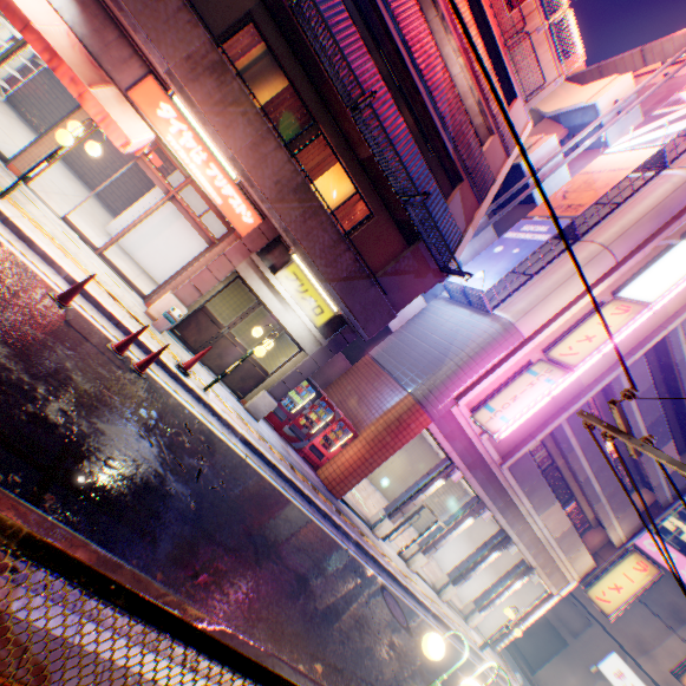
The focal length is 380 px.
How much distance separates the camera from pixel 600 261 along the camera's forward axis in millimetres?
14248

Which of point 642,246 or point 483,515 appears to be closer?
point 642,246

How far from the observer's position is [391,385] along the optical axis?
49.7ft

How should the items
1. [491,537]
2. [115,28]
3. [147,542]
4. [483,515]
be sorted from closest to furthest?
[147,542] < [115,28] < [483,515] < [491,537]

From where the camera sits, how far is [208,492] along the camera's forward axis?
6.94 meters

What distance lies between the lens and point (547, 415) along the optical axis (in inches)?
622

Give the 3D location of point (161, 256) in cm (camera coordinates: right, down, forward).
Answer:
(-627, -296, 1272)

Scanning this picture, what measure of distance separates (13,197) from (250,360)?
670 centimetres

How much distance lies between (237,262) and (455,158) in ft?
26.1

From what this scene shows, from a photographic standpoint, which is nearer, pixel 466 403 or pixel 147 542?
pixel 147 542

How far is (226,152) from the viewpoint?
8598mm

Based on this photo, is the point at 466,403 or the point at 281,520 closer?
the point at 281,520

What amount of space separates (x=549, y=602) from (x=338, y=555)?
16.3 m

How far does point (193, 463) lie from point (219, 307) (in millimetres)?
7437

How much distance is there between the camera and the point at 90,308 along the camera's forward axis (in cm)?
784

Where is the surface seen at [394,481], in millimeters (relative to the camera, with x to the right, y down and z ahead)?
(3273, 8828, 24443)

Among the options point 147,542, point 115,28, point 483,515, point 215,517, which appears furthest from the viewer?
point 483,515

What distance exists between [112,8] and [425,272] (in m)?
9.46

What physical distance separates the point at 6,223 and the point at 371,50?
36.2 ft

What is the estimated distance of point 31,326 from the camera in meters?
5.75

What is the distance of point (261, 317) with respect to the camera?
14.1m

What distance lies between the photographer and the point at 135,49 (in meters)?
8.33

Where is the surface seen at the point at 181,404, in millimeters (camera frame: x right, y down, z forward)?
(-3710, 1401, 8520)
